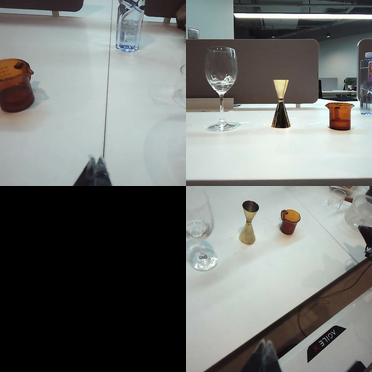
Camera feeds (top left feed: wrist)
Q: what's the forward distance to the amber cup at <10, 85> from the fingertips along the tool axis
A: About 5.7in
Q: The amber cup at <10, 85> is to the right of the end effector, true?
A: No
